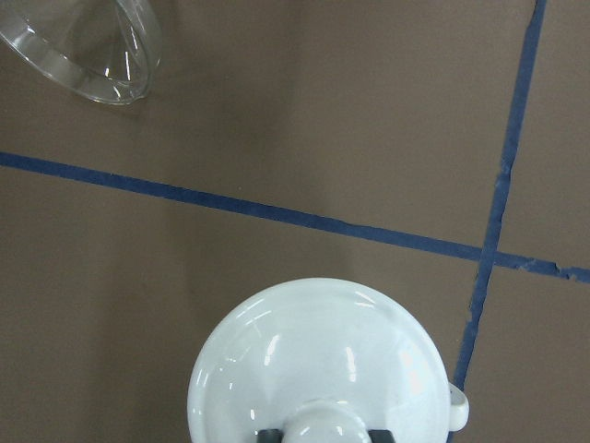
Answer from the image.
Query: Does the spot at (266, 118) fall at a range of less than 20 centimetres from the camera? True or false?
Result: False
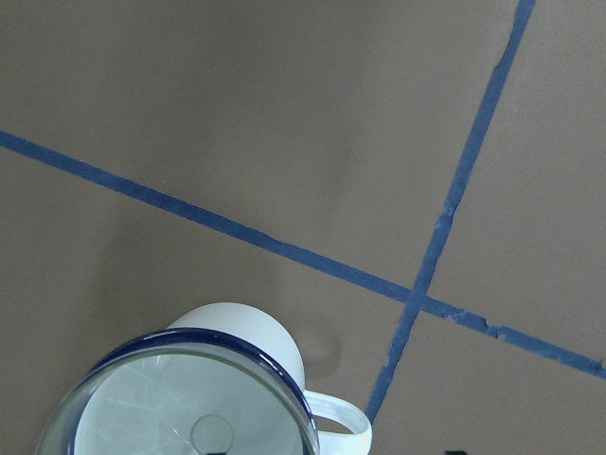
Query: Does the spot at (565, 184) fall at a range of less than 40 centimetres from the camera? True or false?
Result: True
